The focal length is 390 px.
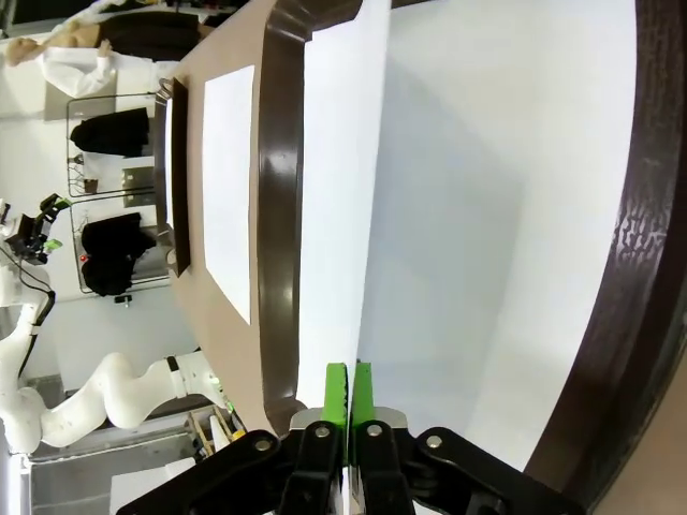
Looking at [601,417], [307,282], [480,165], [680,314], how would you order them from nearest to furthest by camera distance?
[680,314]
[601,417]
[480,165]
[307,282]

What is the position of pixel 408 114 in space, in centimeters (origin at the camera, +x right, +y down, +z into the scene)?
(3.1, -7.6, 17.9)

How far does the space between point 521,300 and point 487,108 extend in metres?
0.08

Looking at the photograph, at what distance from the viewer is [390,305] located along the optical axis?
0.21 metres

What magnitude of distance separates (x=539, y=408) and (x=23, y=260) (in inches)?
36.46

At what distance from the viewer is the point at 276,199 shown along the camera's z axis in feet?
0.97

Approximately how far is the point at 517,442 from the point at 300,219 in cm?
21.4

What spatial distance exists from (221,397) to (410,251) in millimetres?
975

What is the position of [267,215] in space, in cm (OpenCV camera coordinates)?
(-6.1, -4.3, 29.9)

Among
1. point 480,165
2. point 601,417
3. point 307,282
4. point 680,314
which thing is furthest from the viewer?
point 307,282

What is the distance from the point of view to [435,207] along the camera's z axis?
17.6 centimetres

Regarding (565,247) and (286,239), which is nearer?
(565,247)

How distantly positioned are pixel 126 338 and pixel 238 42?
5124 millimetres

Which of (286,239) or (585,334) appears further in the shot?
(286,239)

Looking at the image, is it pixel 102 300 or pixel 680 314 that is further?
pixel 102 300

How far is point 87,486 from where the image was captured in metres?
3.01

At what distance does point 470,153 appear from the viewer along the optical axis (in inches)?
6.02

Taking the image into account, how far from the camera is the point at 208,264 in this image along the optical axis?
0.59 metres

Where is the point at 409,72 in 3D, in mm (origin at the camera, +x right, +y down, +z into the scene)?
(32, -97, 173)

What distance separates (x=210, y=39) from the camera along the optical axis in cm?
47.6

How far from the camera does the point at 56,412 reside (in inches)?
31.04

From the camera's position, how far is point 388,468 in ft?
0.28

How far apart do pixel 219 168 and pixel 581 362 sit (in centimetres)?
46.5
